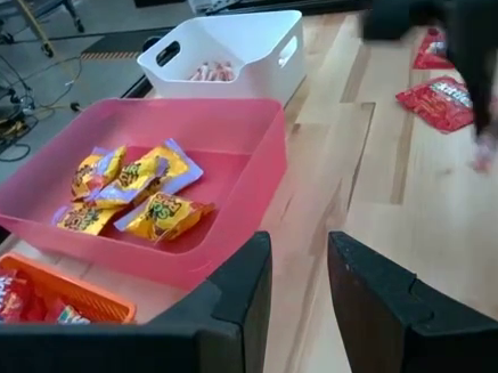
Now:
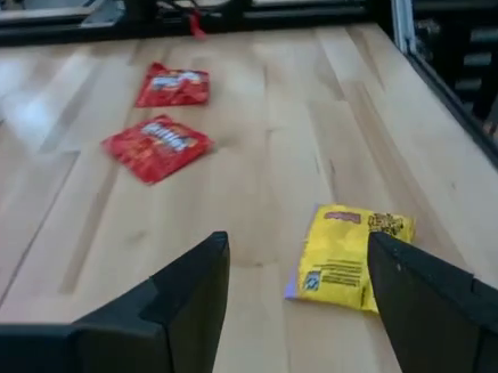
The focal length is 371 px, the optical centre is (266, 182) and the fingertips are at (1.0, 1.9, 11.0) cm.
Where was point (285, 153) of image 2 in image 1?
out of view
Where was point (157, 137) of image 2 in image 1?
[447, 94]
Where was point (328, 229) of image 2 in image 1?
out of view
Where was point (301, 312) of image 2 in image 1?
out of view
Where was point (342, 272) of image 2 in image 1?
out of view
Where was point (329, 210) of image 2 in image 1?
out of view
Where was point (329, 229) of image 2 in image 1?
out of view
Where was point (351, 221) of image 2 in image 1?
out of view
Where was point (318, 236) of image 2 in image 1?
out of view
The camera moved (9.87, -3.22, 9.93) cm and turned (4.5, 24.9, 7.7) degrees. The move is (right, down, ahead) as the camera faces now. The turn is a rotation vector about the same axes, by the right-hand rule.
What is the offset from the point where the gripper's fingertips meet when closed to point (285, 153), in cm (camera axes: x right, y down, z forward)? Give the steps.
Same point in image 1: out of view, so can't triangulate
Estimated depth ~ 33.0 cm
Right of the camera = (x - centre x) * depth / focal length = (285 - 266) * 33.0 / 371 = 1.7 cm
Down from the camera = (y - centre y) * depth / focal length = (153 - 182) * 33.0 / 371 = -2.6 cm
Offset = (right, down, depth) - fingertips = (1.7, -2.6, 33.0) - (1.0, 1.9, 11.0) = (0.7, -4.5, 22.0) cm
If I closed now, would that point be between the fingertips? no
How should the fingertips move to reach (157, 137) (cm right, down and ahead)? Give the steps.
Same point in image 1: (447, 94)
Lens distortion: small
Corrected for the turn = (447, 94) rotated by (-4.5, -24.9, -7.7) degrees = (263, 121)
Parallax in x = 263 - 157 = 106 px
Pixels from centre = 263 - 266 = -3 px
Depth = (focal length * move right - pixels from centre * move ahead) / parallax = (371 * 9.87 - (-3) * 9.93) / 106 = (3661.77 - (-29.79)) / 106 = 3691.56 / 106 = 34.8 cm
Right of the camera = (x - centre x) * depth / focal length = (157 - 266) * 34.8 / 371 = -10.2 cm
Down from the camera = (y - centre y) * depth / focal length = (137 - 182) * 34.8 / 371 = -4.2 cm
Offset = (right, down, depth) - fingertips = (-10.2, -4.2, 34.8) - (1.0, 1.9, 11.0) = (-11.2, -6.1, 23.8) cm
If I closed now, would that point be between the fingertips? no
